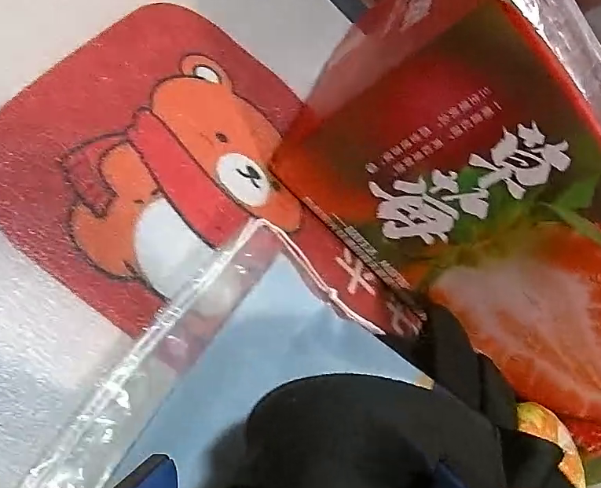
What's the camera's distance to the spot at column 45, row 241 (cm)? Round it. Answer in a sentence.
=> The distance between the lens and the spot at column 45, row 241 is 16 centimeters.
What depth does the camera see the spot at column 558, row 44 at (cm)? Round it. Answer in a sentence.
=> From the viewpoint of this photo, the spot at column 558, row 44 is 34 centimeters away.
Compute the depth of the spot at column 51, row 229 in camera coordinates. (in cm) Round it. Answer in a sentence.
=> The camera is separated from the spot at column 51, row 229 by 16 centimeters.
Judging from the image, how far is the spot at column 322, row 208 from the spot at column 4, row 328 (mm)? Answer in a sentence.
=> A straight line from the spot at column 322, row 208 to the spot at column 4, row 328 would be 146 millimeters long.
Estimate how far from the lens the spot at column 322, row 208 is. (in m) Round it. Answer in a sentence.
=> Along the camera's viewing axis, the spot at column 322, row 208 is 0.25 meters out.
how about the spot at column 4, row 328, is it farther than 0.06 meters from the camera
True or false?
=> True.
